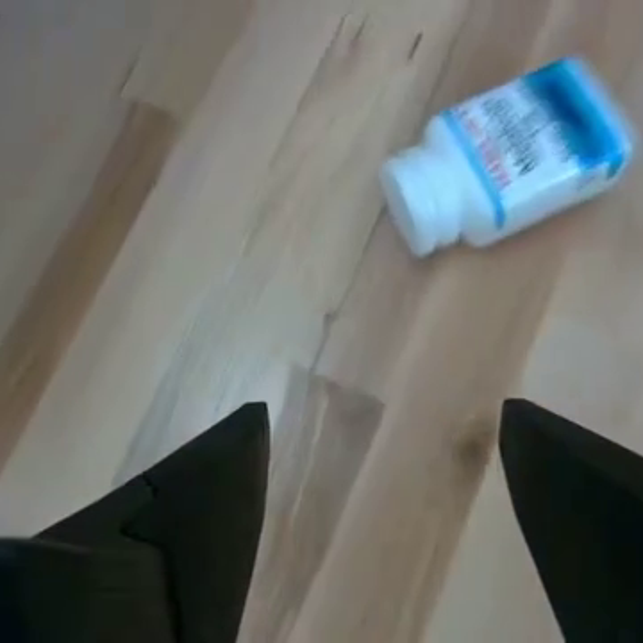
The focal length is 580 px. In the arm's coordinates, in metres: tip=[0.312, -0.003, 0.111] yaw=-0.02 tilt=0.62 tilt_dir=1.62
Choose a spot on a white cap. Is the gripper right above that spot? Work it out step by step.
White cap: pixel (418, 181)
Spot straight below the gripper: (373, 460)
Error right in the picture ≈ 0.017 m
Error up in the picture ≈ 0.095 m
Picture right, in the arm's axes = (cos(yaw), sin(yaw)) = (cos(-0.02), sin(-0.02)) = (1.000, -0.020)
Picture up, in the arm's axes = (-sin(yaw), cos(yaw)) = (0.020, 1.000)
Move = error right · picture right + error up · picture up = 0.017 · (1.000, -0.020) + 0.095 · (0.020, 1.000) = (0.019, 0.095) m
New position = tip + move = (0.312, -0.003) + (0.019, 0.095) = (0.331, 0.092) m
Distance to move = √(0.019² + 0.095²) = 0.097 m
Lined up (within 0.02 m)? 0.097 ≥ 0.02, so no
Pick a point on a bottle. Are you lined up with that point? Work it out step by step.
Bottle: pixel (526, 150)
Spot straight below the gripper: (373, 460)
Error right in the picture ≈ 0.056 m
Error up in the picture ≈ 0.105 m
Picture right, in the arm's axes = (cos(yaw), sin(yaw)) = (cos(-0.02), sin(-0.02)) = (1.000, -0.020)
Picture up, in the arm's axes = (-sin(yaw), cos(yaw)) = (0.020, 1.000)
Move = error right · picture right + error up · picture up = 0.056 · (1.000, -0.020) + 0.105 · (0.020, 1.000) = (0.058, 0.104) m
New position = tip + move = (0.312, -0.003) + (0.058, 0.104) = (0.370, 0.101) m
Distance to move = √(0.058² + 0.104²) = 0.119 m
Lined up (within 0.02 m)? 0.119 ≥ 0.02, so no
